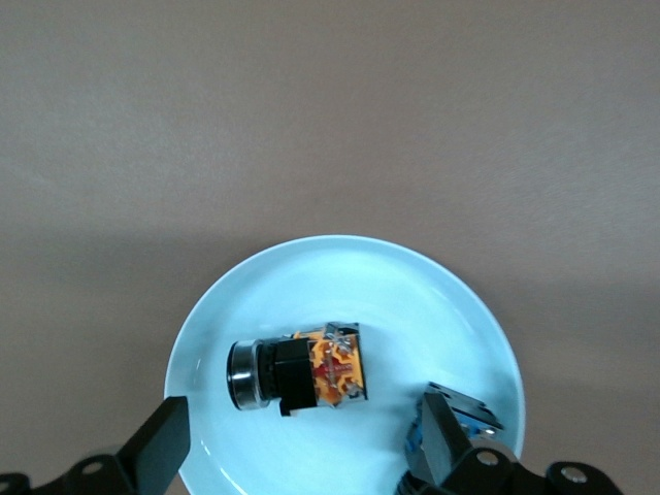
1. How much distance separates the camera from the orange switch at [299, 369] in inches?
Relative to the camera, the orange switch at [299, 369] sits at a depth of 7.5 inches.
2. Measure the orange switch at [299, 369] to the spot at [225, 178], straight line. [inches]
Going straight from the orange switch at [299, 369] to the spot at [225, 178] covers 4.4 inches.
3. Along the viewing direction, how far away is the spot at [225, 178] in inches?
Seen from the camera, the spot at [225, 178] lies at a depth of 8.7 inches.
4. What distance separates the spot at [450, 33] from the camera in inches?
The range from the camera to the spot at [450, 33] is 8.1 inches.
5. What's the depth to the spot at [545, 40] in inches?
The spot at [545, 40] is at a depth of 8.0 inches.
6. So how far away from us is the spot at [378, 334] in this picture in inches?
The estimated depth of the spot at [378, 334] from the camera is 8.5 inches.
7. Give the 3D distance separating the spot at [517, 253] and the spot at [545, 40]. [inches]
distance from the spot at [517, 253] to the spot at [545, 40] is roughly 4.3 inches
